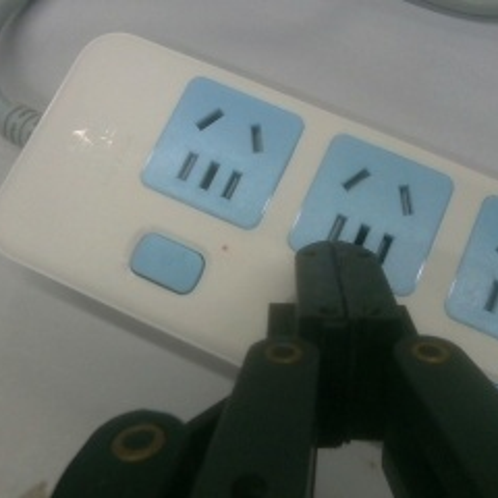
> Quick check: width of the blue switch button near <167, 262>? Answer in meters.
The blue switch button near <167, 262>: about 0.011 m.
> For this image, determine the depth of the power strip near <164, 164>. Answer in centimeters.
Maybe 11.7 cm.
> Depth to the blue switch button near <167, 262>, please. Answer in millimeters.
The depth is 112 mm.
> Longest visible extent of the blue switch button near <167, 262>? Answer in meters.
Roughly 0.018 m at its longest.
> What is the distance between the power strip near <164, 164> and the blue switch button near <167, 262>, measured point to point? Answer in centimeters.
I get 2.6 cm.
